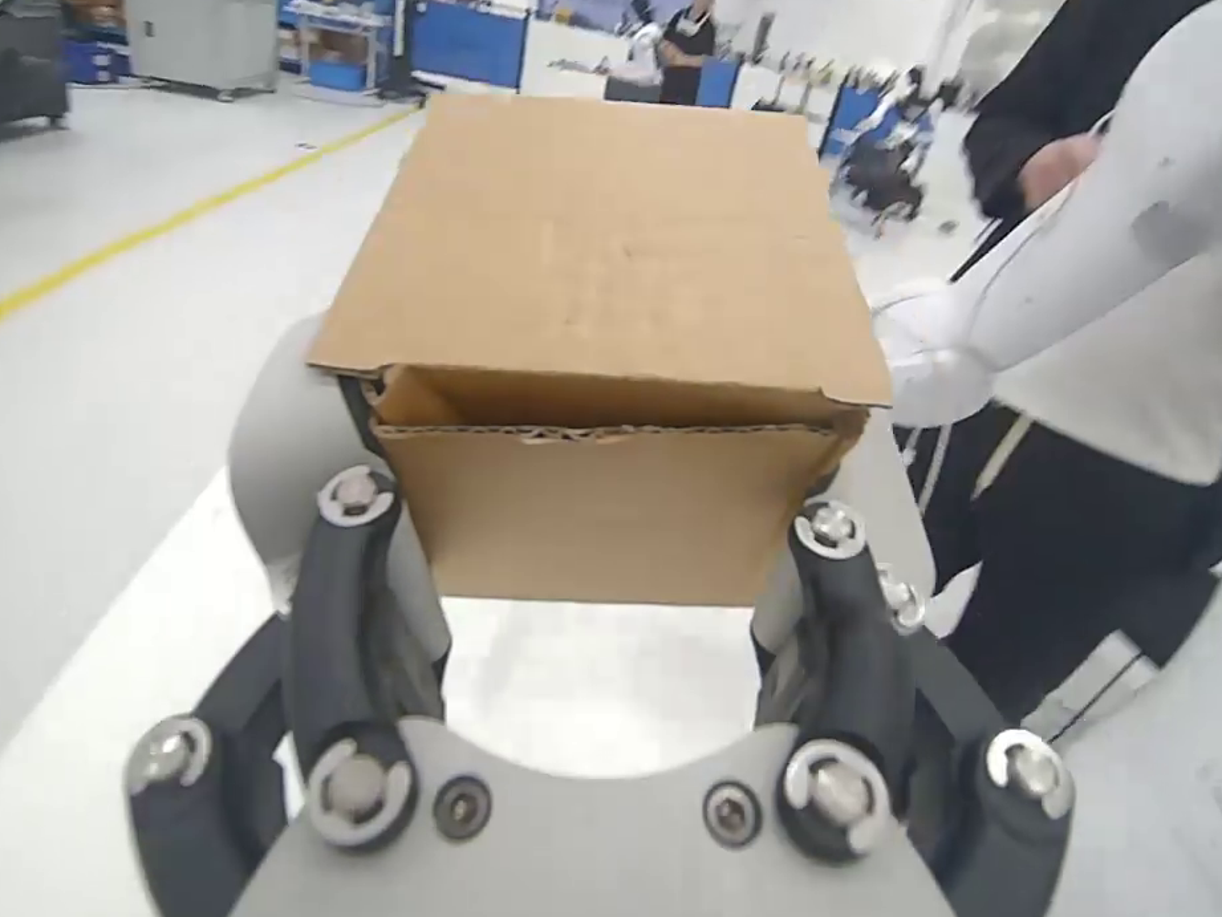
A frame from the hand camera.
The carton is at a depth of 10 cm.
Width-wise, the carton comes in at 8 cm.
